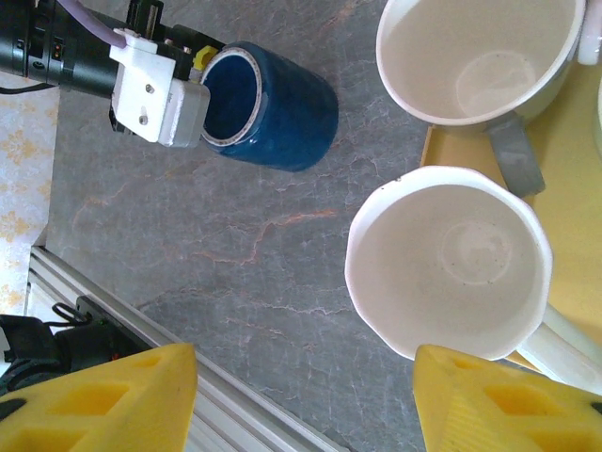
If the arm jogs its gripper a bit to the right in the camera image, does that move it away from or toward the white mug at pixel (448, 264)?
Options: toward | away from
toward

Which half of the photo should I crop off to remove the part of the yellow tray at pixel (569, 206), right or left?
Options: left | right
right

